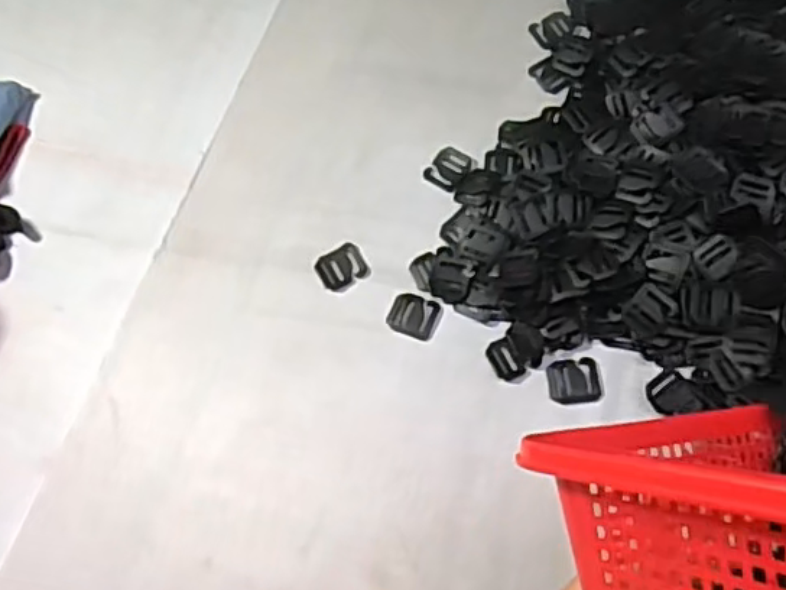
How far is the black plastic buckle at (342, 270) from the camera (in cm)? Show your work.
Edges: (320, 280), (363, 257)
True size ≈ 3.8 cm
Size in the image = √((363 - 320)² + (280 - 257)²) = 49 px
Focal length ≈ 810 px
Distance from the camera = focal length · true size / size in the image = 810 · 3.8 / 49 = 62.8 cm
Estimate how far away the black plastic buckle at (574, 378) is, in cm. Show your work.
Edges: (547, 381), (601, 381)
True size ≈ 3.7 cm
Size in the image = 601 - 547 = 54 px
Distance from the camera = focal length · true size / size in the image = 810 · 3.7 / 54 = 55.5 cm
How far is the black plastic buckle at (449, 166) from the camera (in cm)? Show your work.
Edges: (462, 151), (436, 186)
True size ≈ 3.5 cm
Size in the image = √((462 - 436)² + (186 - 151)²) = 44 px
Distance from the camera = focal length · true size / size in the image = 810 · 3.5 / 44 = 64.4 cm
